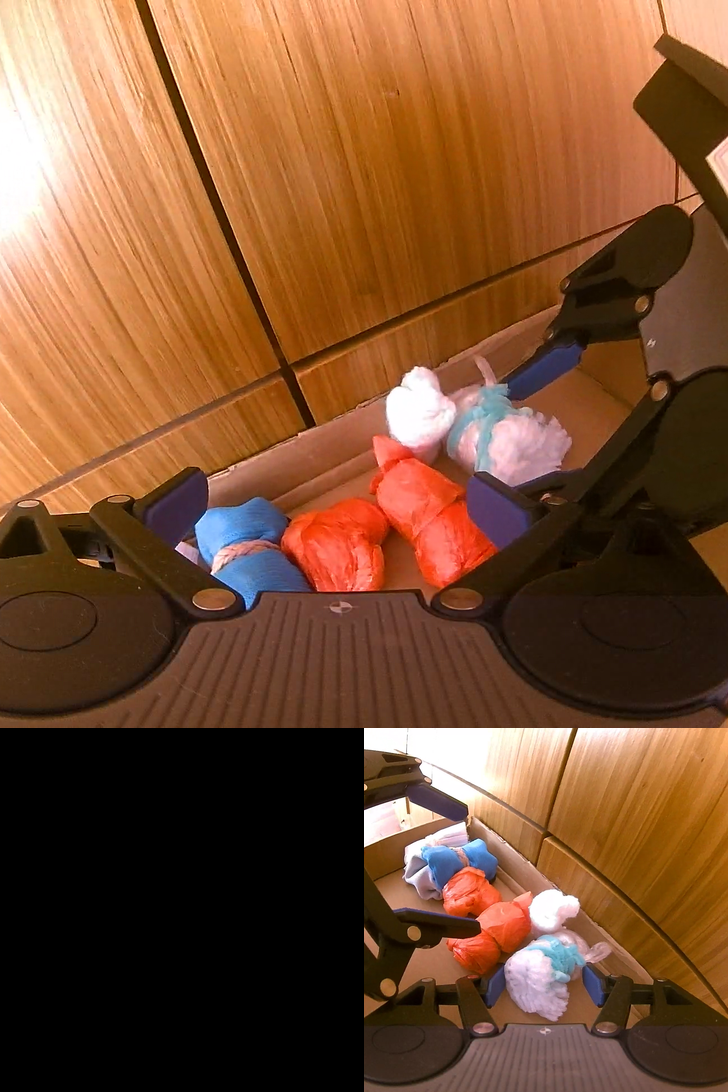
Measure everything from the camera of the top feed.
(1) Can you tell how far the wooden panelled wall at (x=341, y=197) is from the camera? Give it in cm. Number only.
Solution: 23.7
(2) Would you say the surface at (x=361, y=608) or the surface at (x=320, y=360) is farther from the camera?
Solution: surface at (x=320, y=360)
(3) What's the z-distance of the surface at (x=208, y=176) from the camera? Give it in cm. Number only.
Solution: 21.1
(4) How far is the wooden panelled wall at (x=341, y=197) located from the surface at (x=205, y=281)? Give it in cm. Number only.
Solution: 9.9
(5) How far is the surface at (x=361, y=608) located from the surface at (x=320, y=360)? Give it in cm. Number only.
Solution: 23.6
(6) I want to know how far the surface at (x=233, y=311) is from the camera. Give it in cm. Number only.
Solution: 26.3
